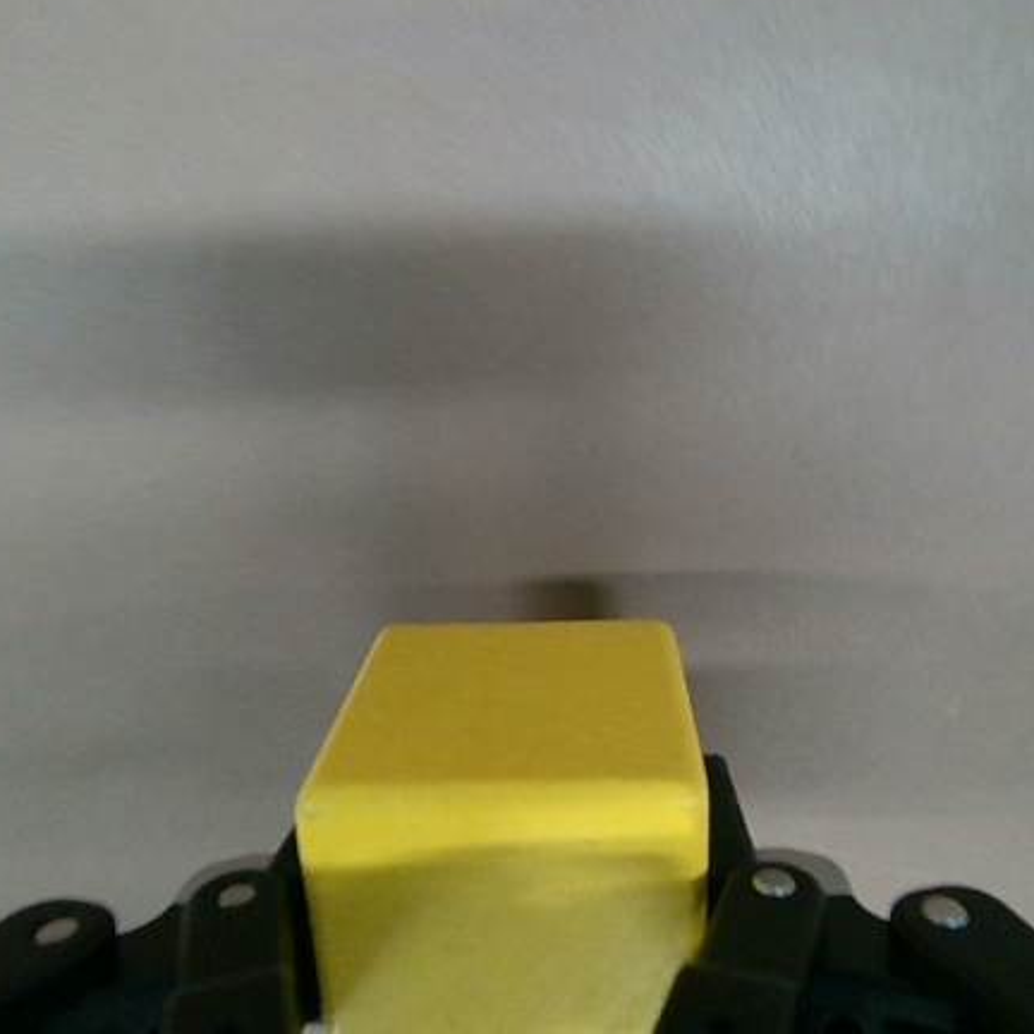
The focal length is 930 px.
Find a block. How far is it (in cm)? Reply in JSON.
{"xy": [501, 805], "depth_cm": 10.7}
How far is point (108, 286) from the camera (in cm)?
16.0
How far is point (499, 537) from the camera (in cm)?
17.0
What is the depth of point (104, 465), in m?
0.168
